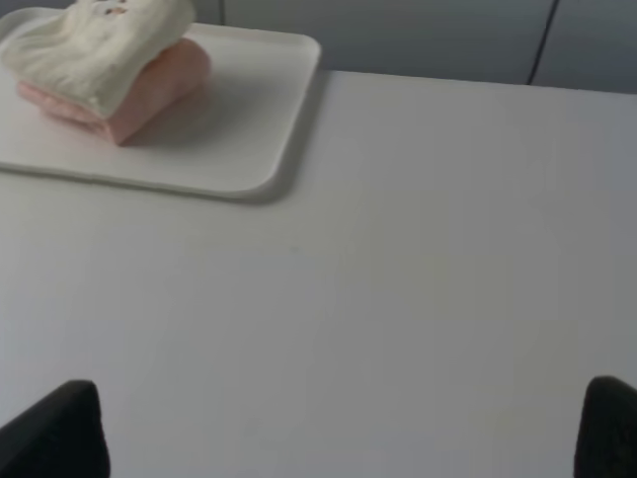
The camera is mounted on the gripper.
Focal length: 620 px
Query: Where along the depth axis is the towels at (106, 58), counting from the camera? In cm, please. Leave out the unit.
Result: 54.1
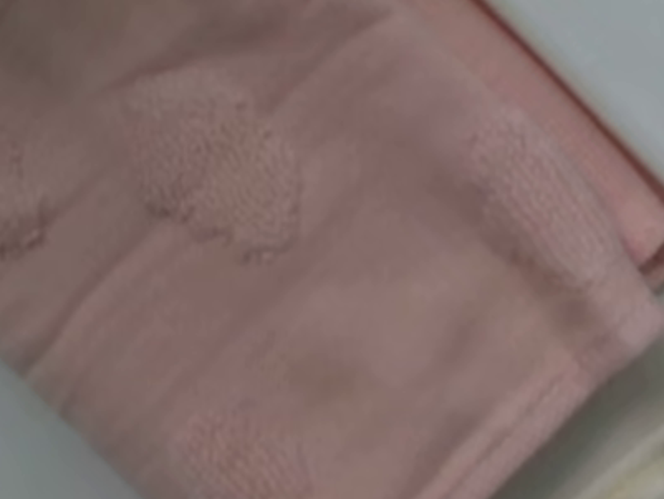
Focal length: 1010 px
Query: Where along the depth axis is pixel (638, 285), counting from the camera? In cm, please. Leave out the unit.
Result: 19.7
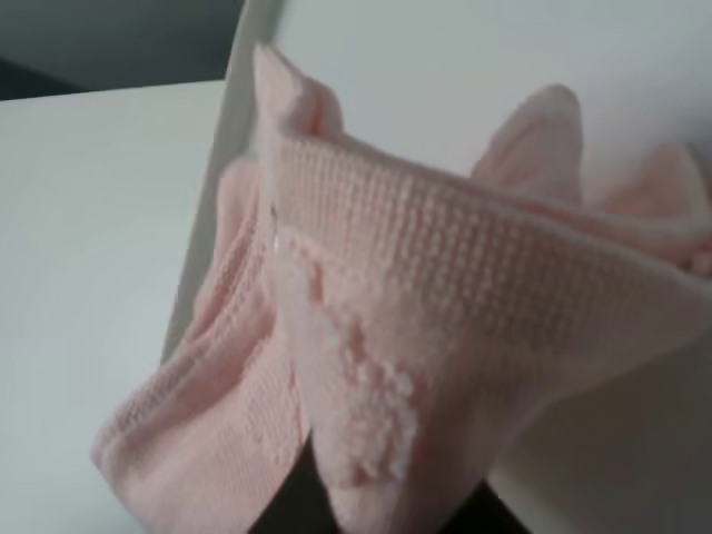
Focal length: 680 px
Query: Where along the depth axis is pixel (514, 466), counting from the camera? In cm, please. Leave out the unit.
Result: 19.8
